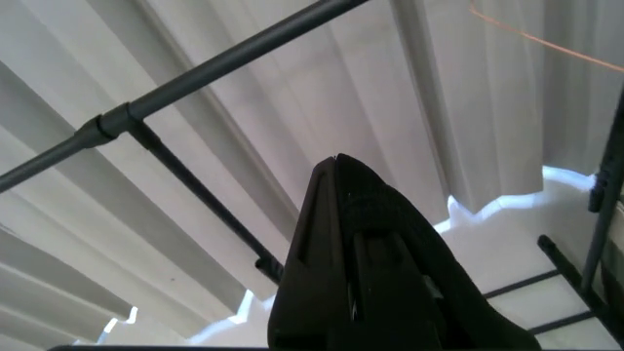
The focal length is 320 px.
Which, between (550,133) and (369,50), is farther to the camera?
(550,133)

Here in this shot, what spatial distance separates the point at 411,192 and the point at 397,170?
0.437 ft

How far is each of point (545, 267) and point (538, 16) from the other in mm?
806

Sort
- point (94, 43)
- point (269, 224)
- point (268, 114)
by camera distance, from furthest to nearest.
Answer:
1. point (269, 224)
2. point (268, 114)
3. point (94, 43)

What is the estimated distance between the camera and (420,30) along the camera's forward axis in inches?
32.69

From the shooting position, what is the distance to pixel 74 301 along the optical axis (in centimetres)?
157.9

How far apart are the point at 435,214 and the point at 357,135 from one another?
0.530 m

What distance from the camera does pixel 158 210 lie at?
1143mm

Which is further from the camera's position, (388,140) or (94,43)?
(388,140)

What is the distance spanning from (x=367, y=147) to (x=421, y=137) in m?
0.184

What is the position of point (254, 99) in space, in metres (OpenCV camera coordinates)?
(-0.154, -0.224, 0.899)

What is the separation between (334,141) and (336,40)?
313 mm

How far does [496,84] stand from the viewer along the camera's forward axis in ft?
3.051

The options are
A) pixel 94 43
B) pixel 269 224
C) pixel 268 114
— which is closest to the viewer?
pixel 94 43

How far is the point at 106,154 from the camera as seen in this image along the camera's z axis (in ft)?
3.096

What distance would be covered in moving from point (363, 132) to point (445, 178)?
0.430 m

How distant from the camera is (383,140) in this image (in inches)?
40.50

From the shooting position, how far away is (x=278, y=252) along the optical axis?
50.67 inches

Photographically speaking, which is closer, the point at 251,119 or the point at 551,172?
the point at 251,119

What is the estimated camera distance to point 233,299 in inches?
57.80

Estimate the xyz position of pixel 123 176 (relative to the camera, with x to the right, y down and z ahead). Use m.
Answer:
(-0.611, -0.005, 1.031)

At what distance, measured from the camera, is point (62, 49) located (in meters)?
0.749

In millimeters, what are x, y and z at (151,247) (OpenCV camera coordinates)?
(-593, 258, 1183)
